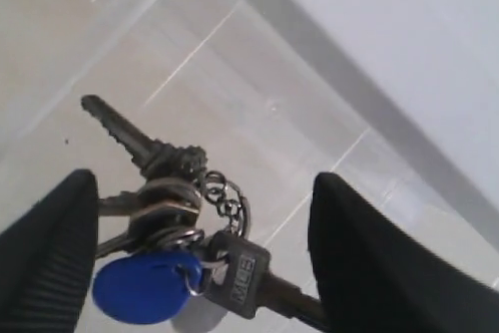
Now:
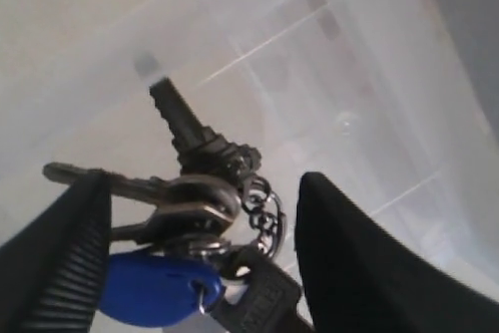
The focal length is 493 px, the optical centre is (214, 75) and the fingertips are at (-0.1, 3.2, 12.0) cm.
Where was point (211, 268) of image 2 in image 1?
[191, 255]
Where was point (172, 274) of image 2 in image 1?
[157, 265]
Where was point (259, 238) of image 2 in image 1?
[230, 224]
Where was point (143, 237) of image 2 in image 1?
[127, 242]
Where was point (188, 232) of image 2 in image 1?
[162, 228]
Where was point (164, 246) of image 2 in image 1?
[146, 245]
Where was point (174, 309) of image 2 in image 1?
[169, 298]
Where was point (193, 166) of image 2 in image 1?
[154, 175]
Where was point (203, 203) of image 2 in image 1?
[168, 201]
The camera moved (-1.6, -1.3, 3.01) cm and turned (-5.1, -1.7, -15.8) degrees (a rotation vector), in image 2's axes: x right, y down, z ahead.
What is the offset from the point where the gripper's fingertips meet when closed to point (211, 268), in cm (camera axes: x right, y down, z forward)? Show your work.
Same point in image 1: (191, 255)
Lens distortion: small
Without the rotation = (191, 255) rotated by (5.1, 1.7, 15.8) degrees = (165, 196)
Disparity in y = 196 − 268 = -72 px
Pixels from centre = 196 − 75 = 121 px
Depth = (focal length × move down − pixels from centre × move ahead) ÷ disparity = (493 × (-1.3) − 121 × 3.01) ÷ (-72) = (-640.9 − 364.21) ÷ (-72) = -1005.11 ÷ (-72) = 14.0 cm
Right of the camera = (x − centre x) × depth ÷ focal length = (211 − 214) × 14.0 ÷ 493 = -0.1 cm
Down from the camera = (y − centre y) × depth ÷ focal length = (268 − 75) × 14.0 ÷ 493 = 5.5 cm
From the fingertips = (right, down, depth) − fingertips = (-0.1, 5.5, 14.0) − (-0.1, 3.2, 12.0) = (0.0, 2.3, 2.0) cm
Between the fingers? no
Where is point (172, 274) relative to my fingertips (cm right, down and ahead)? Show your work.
Same point in image 1: (157, 265)
Lens distortion: small
Without the rotation = (157, 265) rotated by (5.1, 1.7, 15.8) degrees = (131, 196)
Disparity in y = 196 − 274 = -78 px
Pixels from centre = 196 − 75 = 121 px
Depth = (focal length × move down − pixels from centre × move ahead) ÷ disparity = (493 × (-1.3) − 121 × 3.01) ÷ (-78) = (-640.9 − 364.21) ÷ (-78) = -1005.11 ÷ (-78) = 12.9 cm
Right of the camera = (x − centre x) × depth ÷ focal length = (172 − 214) × 12.9 ÷ 493 = -1.1 cm
Down from the camera = (y − centre y) × depth ÷ focal length = (274 − 75) × 12.9 ÷ 493 = 5.2 cm
From the fingertips = (right, down, depth) − fingertips = (-1.1, 5.2, 12.9) − (-0.1, 3.2, 12.0) = (-1.0, 2.0, 0.9) cm
Between the fingers? no
